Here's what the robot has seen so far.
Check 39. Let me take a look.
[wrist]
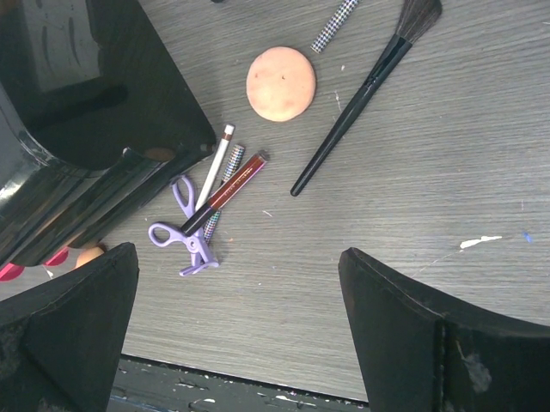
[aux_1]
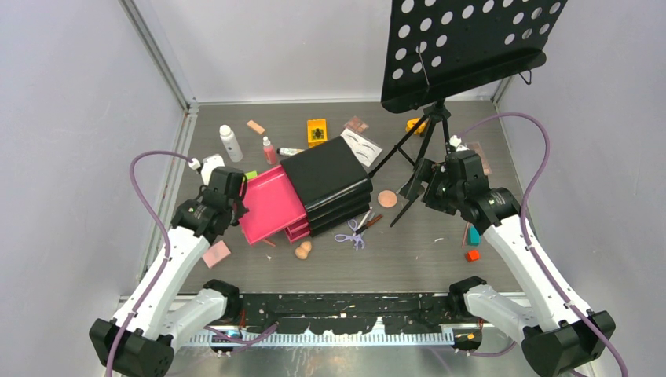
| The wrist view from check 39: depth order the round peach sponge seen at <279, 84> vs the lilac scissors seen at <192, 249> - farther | The lilac scissors |
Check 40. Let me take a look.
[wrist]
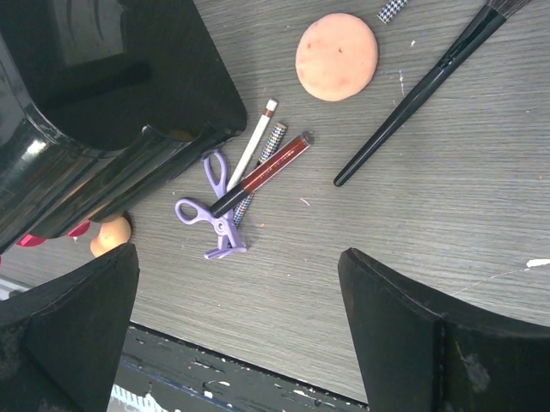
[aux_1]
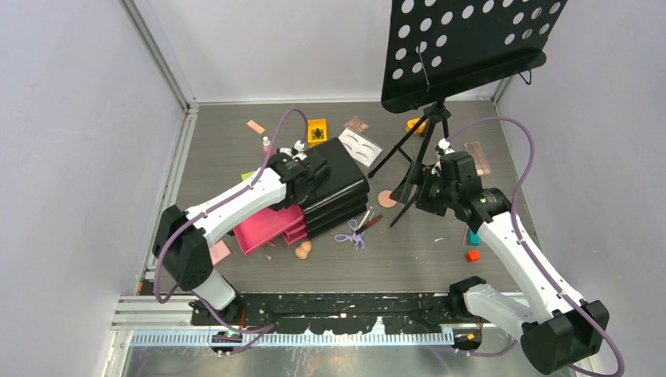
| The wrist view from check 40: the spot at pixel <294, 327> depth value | 34.4 centimetres |
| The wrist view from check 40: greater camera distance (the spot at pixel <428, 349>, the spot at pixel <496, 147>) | The spot at pixel <496, 147> |
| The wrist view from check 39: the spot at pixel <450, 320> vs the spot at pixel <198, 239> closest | The spot at pixel <450, 320> |
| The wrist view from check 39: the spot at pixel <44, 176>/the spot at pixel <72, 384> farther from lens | The spot at pixel <44, 176> |
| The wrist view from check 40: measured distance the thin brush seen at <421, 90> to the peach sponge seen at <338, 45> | 6.4 centimetres |
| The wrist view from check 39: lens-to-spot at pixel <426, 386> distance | 8.2 centimetres |
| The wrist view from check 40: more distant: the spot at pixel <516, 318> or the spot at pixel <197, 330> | The spot at pixel <197, 330> |
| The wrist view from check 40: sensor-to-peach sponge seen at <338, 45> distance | 26.2 centimetres |
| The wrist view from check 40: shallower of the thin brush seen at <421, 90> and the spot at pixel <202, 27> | The thin brush seen at <421, 90> |
